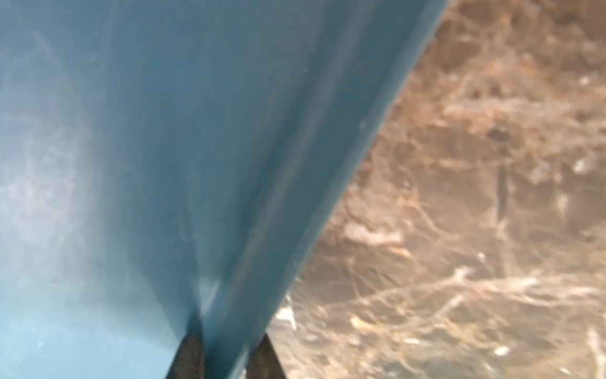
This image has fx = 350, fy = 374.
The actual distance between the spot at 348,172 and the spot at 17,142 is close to 0.07 m.
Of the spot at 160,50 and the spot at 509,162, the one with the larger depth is the spot at 509,162.
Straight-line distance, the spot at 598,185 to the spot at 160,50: 0.11 m.
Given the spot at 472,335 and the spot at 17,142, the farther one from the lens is the spot at 472,335.
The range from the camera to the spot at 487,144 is 0.09 m.
